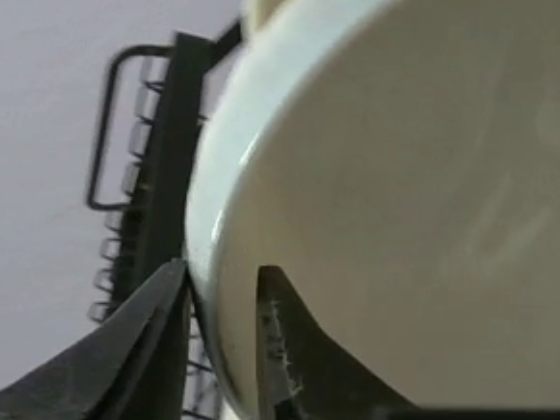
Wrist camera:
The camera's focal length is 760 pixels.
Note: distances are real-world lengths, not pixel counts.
Straight-line distance, point 81,237 to point 91,388: 24.4 inches.
The z-distance from the camera to point 526,160 is 6.4 inches.
Between point 91,388 and point 539,66, the nearer to the camera turns out to be point 91,388.
Point 420,284 lies at roughly 6.4 inches from the camera.
Of point 526,386 and point 81,237, the one farther from the camera is point 81,237.
